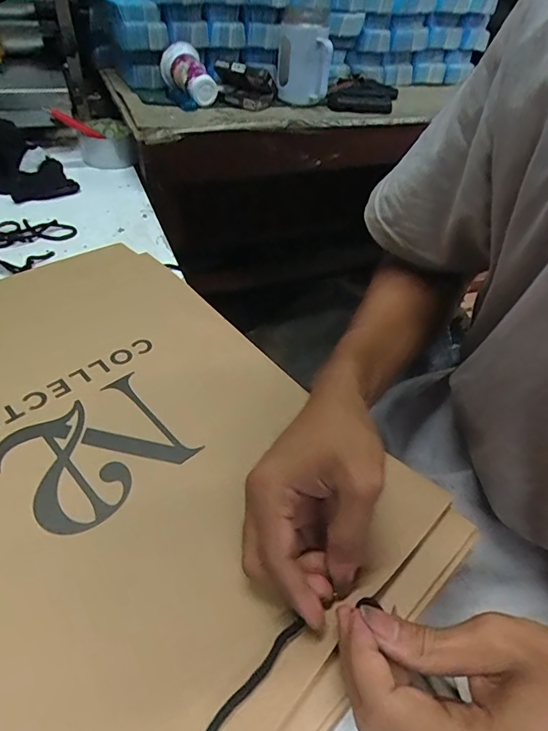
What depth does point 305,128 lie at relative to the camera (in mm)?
713

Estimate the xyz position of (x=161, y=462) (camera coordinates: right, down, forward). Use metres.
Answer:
(-0.082, 0.071, 0.326)

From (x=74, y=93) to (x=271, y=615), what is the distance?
2.565 ft

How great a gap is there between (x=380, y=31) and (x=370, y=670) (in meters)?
1.034

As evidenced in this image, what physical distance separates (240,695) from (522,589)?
0.237 meters

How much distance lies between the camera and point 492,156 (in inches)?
10.89

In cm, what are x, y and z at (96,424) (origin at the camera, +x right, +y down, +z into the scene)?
(-13.6, 4.6, 34.0)

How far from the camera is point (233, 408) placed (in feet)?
1.179

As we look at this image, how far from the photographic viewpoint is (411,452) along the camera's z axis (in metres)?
0.442

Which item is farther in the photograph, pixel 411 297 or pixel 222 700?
pixel 411 297

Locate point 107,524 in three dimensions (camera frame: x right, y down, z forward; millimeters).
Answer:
(-109, 104, 291)

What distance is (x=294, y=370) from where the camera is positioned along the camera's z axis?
146.1 centimetres

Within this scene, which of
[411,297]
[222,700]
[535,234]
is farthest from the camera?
[411,297]

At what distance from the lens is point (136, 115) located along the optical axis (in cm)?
63.5

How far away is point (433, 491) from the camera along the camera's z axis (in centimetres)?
32.8

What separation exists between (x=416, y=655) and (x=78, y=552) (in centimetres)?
20.2

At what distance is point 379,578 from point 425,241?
0.252m

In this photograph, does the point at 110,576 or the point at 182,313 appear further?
the point at 182,313

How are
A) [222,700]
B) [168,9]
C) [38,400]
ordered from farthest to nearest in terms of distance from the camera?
[168,9]
[38,400]
[222,700]

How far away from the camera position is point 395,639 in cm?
21.3

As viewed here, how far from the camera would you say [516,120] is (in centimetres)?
25.5

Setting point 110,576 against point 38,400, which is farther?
point 38,400
